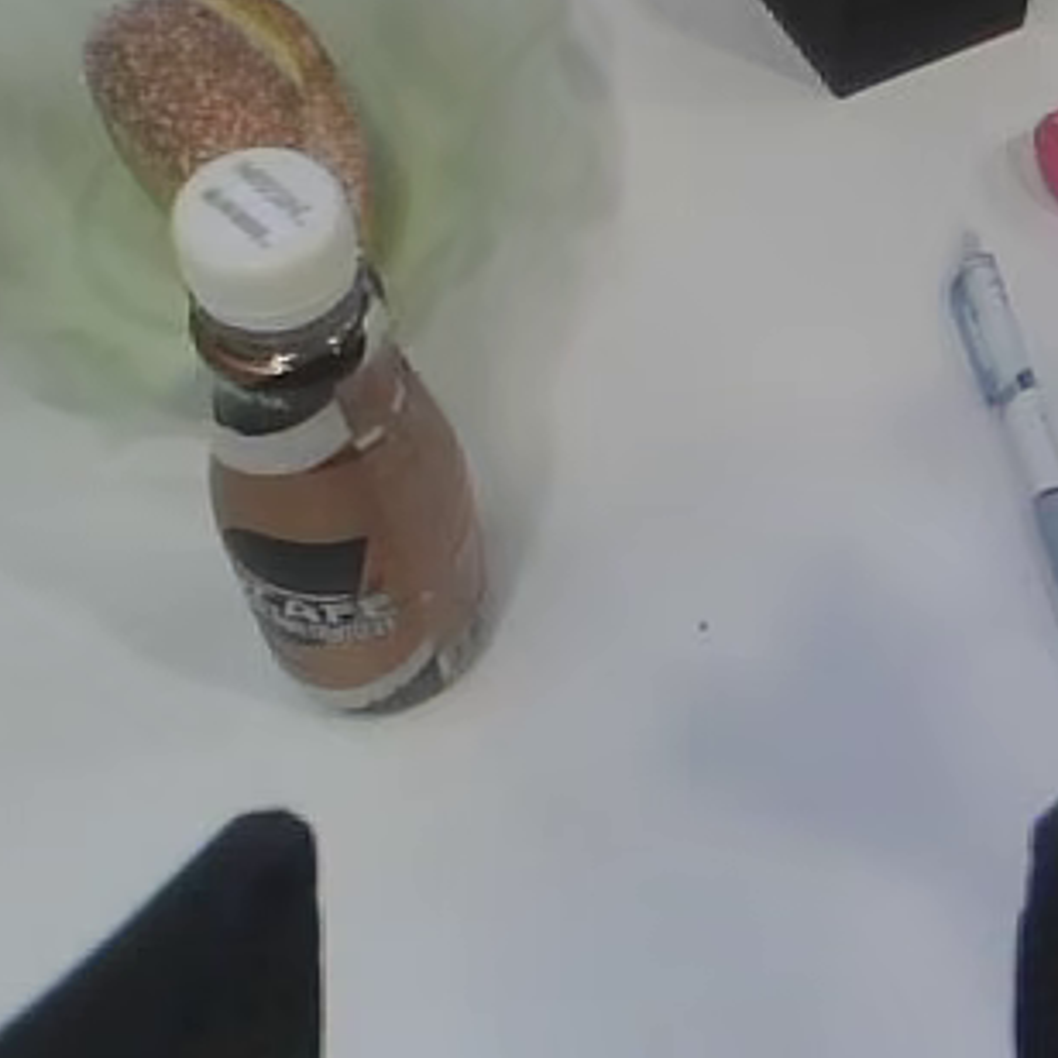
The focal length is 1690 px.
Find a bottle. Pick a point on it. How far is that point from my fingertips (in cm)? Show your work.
Where the fingertips would meet: pixel (670, 927), depth ≈ 12.0 cm
Bottle: pixel (341, 496), depth ≈ 34.9 cm
Forward = object depth − fingertip depth = 34.9 − 12.0 = 22.9 cm
Right of the fingertips ≈ -6.4 cm
Down from the fingertips ≈ -2.9 cm
Distance = √(forward² + right² + down²) = √(22.9² + (-6.4)² + (-2.9)²) = 24.0 cm
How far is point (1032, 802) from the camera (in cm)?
41.6
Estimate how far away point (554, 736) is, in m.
0.426
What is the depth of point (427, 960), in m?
0.397
